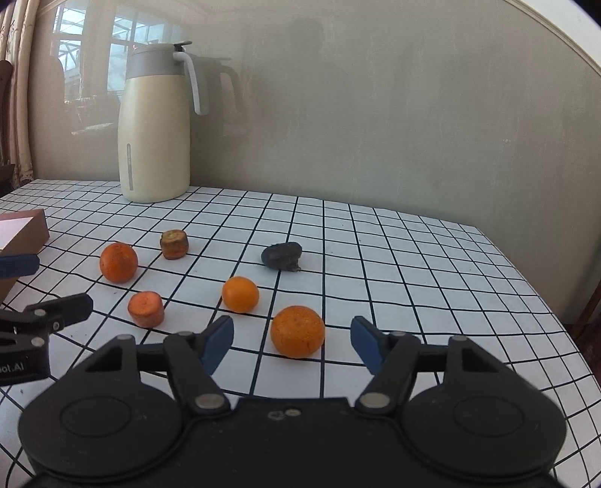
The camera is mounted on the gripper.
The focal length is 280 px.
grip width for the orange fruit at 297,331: 4 centimetres.
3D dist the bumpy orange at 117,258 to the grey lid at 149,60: 32 centimetres.
